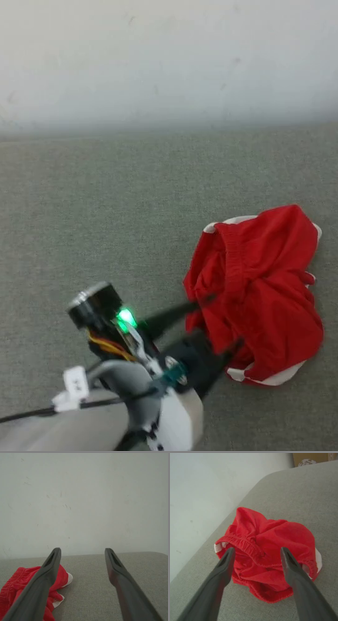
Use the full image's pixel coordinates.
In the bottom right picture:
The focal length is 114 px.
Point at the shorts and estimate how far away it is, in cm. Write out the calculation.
Position in the image: (267, 553)
Edges: (248, 587), (290, 521)
Apparent size = √((290 - 248)² + (587 - 521)²) = 78 px
Real size ≈ 12.0 cm
Distance from the camera = focal length · real size / apparent size = 114 · 12.0 / 78 = 17.5 cm
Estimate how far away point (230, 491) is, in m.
0.57
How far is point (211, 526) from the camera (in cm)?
53.9
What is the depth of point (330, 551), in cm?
19.7
